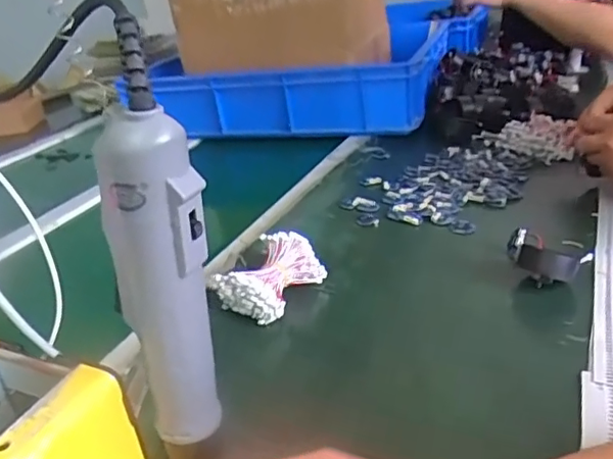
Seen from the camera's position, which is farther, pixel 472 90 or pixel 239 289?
pixel 472 90

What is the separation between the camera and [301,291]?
595 millimetres

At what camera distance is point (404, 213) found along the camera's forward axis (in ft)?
2.37

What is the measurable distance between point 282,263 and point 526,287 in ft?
0.79

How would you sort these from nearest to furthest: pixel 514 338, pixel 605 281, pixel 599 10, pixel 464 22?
pixel 514 338
pixel 605 281
pixel 599 10
pixel 464 22

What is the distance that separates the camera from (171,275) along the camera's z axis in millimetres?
246

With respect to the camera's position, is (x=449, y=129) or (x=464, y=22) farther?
(x=464, y=22)

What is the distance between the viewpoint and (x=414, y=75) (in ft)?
3.11

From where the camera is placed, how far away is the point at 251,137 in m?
1.08

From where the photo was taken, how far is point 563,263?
1.770 feet

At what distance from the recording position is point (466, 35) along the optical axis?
1.31 meters

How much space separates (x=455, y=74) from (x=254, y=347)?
0.78m

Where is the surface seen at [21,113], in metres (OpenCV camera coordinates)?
(-0.702, -0.286, 1.427)

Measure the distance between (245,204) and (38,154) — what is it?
0.44 meters

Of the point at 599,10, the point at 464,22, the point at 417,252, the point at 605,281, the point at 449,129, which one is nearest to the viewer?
the point at 605,281

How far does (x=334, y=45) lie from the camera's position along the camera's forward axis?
1110 millimetres

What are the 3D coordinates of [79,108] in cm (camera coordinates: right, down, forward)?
(-61.1, -32.5, 155.3)

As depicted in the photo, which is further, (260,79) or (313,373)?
(260,79)

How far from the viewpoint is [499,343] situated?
0.49 meters

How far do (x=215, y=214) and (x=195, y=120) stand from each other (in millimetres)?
216

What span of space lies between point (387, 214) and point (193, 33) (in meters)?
0.66

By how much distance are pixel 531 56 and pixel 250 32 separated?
659 millimetres

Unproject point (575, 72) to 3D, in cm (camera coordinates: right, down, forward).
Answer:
(63.1, -36.7, 135.4)
